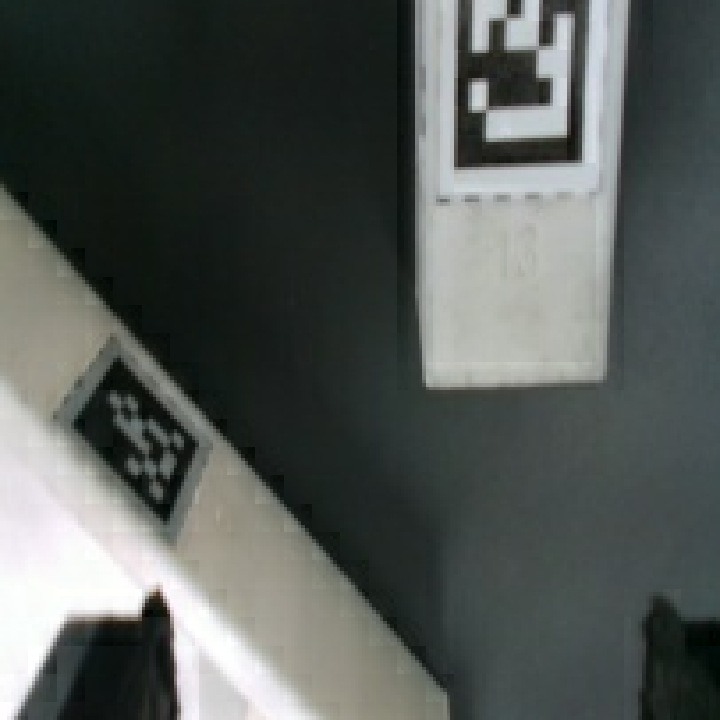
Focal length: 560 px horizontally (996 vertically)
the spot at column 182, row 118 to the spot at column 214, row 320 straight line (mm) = 26
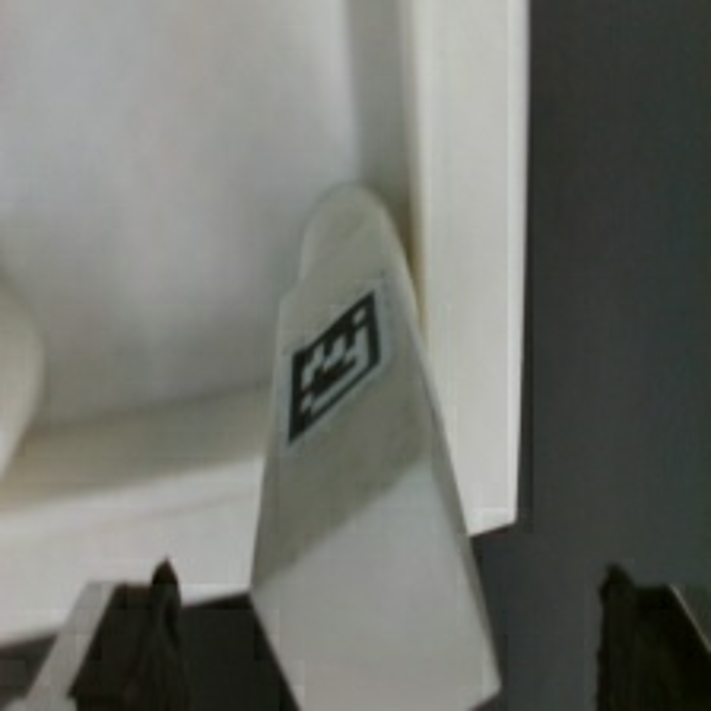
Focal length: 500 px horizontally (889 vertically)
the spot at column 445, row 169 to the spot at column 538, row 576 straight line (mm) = 120
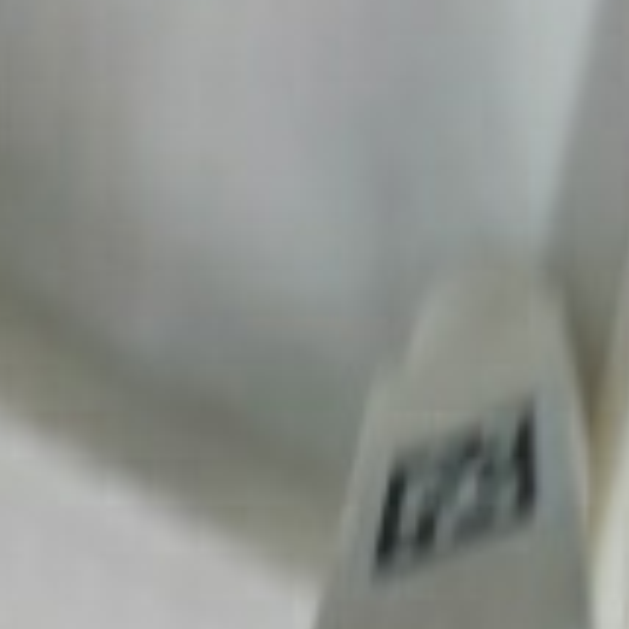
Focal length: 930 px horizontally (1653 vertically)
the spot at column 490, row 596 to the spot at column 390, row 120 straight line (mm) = 77
